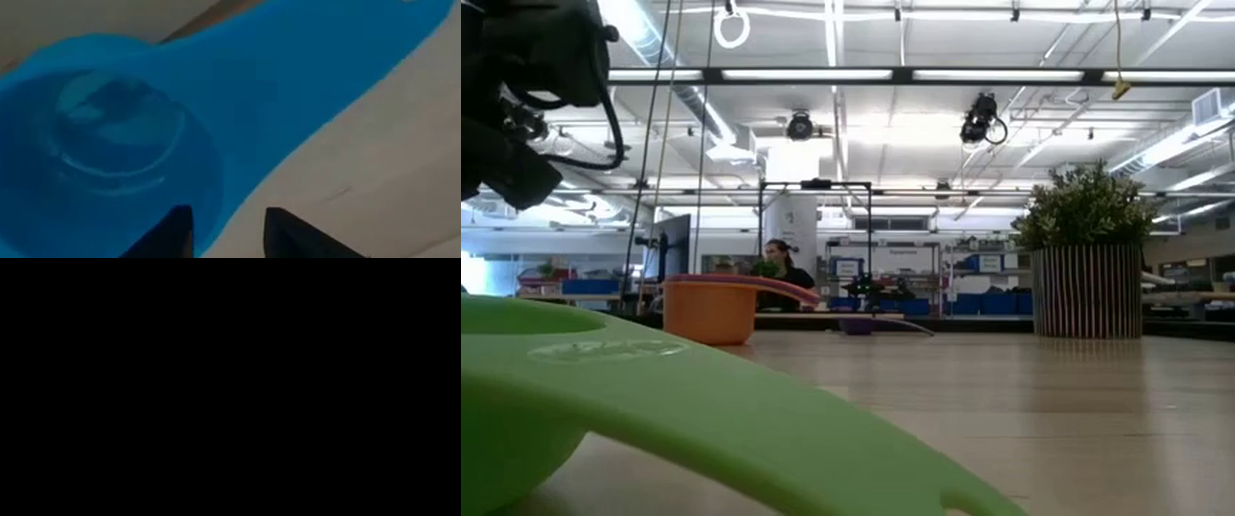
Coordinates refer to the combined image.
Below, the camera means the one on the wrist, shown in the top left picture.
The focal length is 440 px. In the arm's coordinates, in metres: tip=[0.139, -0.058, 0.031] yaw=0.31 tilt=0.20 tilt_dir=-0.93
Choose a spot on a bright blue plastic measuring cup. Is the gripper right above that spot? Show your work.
Bright blue plastic measuring cup: at (91, 170)
Spot straight below the gripper: (231, 213)
Error right in the image ≈ -0.043 m
Error up in the image ≈ -0.009 m (measured in the arm's xy plane; from this camera angle, the point appears above the landing spot)
Image right, in the arm's axes = (cos(yaw), sin(yaw)) = (cos(0.31), sin(0.31)) = (0.952, 0.305)
Image up, in the arm's axes = (-sin(yaw), cos(yaw)) = (-0.305, 0.952)
Move = error right · image right + error up · image up = -0.043 · (0.952, 0.305) + (-0.009) · (-0.305, 0.952) = (-0.038, -0.022) m
Goal = tip + move = (0.139, -0.058) + (-0.038, -0.022) = (0.101, -0.080) m
Distance to move = √((-0.038)² + (-0.022)²) = 0.044 m
Lined up (within 0.02 m)? 0.044 ≥ 0.02, so no
